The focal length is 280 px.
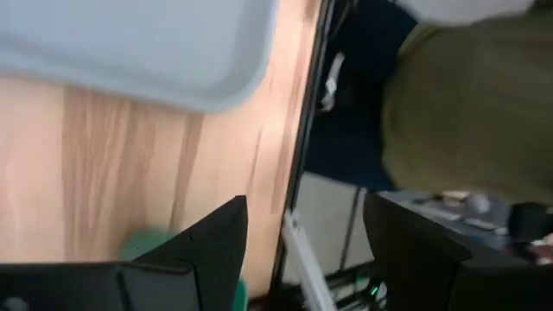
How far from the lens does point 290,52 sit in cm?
33.7

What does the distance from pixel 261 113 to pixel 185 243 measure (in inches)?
10.61

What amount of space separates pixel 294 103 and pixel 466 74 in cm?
22.6

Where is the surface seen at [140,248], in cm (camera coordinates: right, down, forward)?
(-13.1, 8.5, 26.2)

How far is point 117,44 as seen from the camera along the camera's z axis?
21.8 centimetres

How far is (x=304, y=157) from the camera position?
386 millimetres

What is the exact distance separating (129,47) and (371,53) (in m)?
0.378

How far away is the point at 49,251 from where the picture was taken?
0.220m

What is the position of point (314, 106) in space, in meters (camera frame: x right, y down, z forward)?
(0.047, -0.070, 0.379)

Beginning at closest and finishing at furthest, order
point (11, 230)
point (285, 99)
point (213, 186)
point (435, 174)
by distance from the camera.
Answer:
point (11, 230)
point (213, 186)
point (285, 99)
point (435, 174)

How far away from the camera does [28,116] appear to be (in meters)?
0.191

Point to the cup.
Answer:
[143,246]

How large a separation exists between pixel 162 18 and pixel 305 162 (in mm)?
266

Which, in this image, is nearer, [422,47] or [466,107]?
[466,107]

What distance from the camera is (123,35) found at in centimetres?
22.0

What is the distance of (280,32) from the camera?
0.319m

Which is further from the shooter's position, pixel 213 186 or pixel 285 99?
pixel 285 99

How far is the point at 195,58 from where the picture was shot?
0.865 feet
